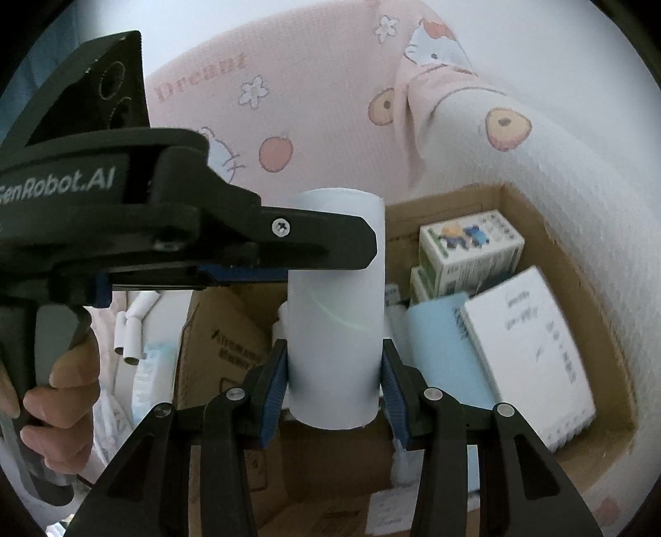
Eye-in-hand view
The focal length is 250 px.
Of the spot at pixel (306,202) and the spot at pixel (492,307), the more remote from the camera is the spot at pixel (492,307).
From the viewpoint of this photo, the spot at pixel (303,74) is 11.9 inches away.
The range from the camera to the spot at pixel (494,202) is 9.0 inches.
The distance separating the spot at pixel (306,202) and the spot at pixel (388,370) is roughly 3.1 inches.
Measured point to point, the spot at pixel (498,335) and the spot at pixel (355,93) are 15.3 inches apart.
Out of the spot at pixel (498,335) and the spot at pixel (355,93), closest to the camera is the spot at pixel (498,335).
The range from the camera to the spot at pixel (388,370) is 3.9 inches.
